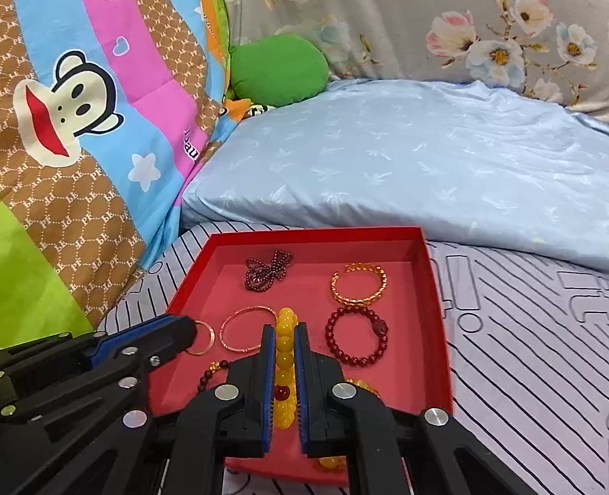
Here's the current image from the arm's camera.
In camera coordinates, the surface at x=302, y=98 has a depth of 872 mm.
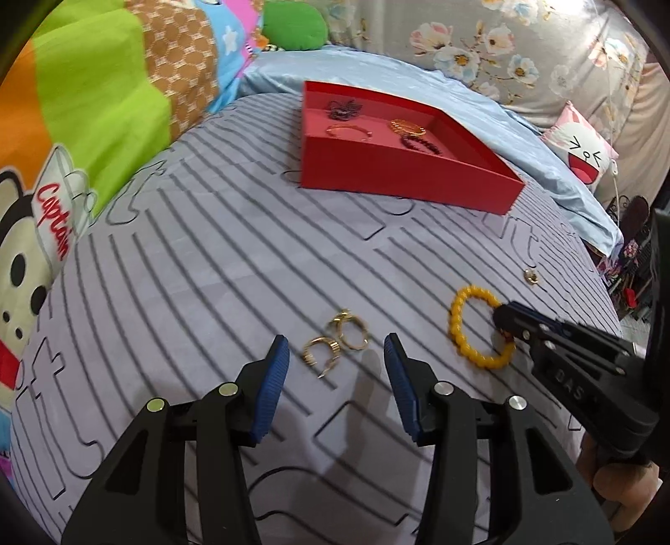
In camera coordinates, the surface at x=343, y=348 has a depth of 134 mm.
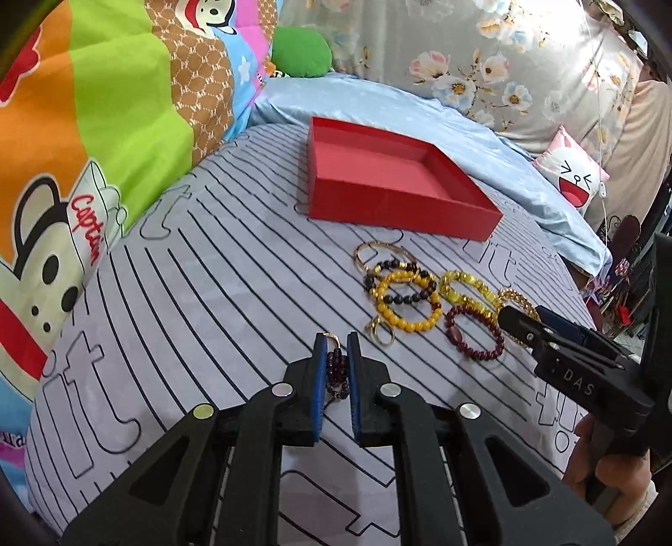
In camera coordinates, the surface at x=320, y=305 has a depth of 196 mm.
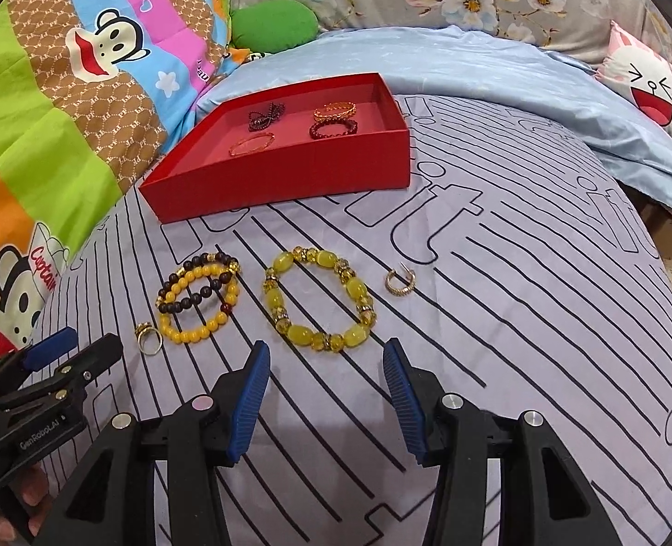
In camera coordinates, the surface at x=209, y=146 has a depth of 330 mm.
